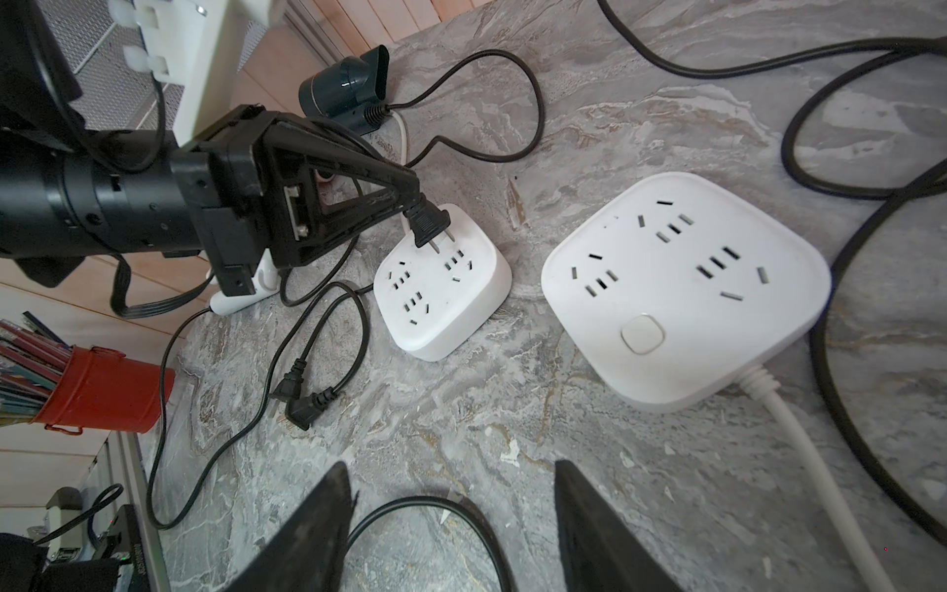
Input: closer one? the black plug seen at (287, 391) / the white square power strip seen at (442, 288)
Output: the white square power strip
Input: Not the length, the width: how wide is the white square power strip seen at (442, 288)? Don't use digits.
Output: ninety-seven millimetres
